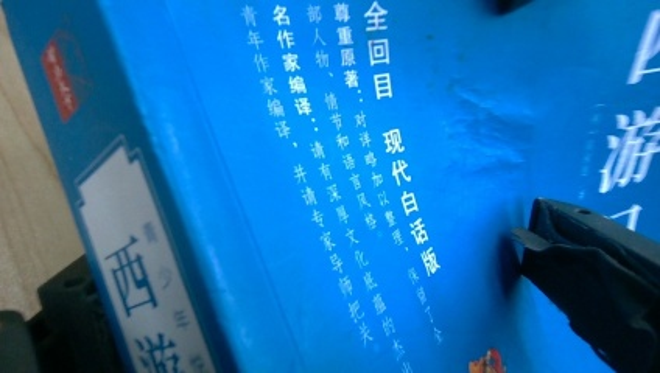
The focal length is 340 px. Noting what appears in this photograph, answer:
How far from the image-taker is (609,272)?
67mm

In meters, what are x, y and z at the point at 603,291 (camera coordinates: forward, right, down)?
(0.068, 0.056, 0.021)

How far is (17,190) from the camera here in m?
0.082

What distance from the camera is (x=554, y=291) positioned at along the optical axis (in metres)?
0.080

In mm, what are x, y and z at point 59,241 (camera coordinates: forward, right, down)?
(82, -66, 14)

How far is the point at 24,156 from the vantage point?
3.39 inches

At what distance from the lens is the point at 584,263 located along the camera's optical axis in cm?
7.2

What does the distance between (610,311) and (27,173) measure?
0.448ft

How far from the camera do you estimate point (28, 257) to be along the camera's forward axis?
7.7cm

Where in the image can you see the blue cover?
[351, 117]

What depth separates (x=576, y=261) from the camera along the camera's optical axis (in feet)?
0.241

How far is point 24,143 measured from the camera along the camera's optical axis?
87 mm

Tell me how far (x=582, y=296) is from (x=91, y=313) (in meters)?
0.095

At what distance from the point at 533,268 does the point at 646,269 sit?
0.079 ft

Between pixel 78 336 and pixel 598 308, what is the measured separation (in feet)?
0.321
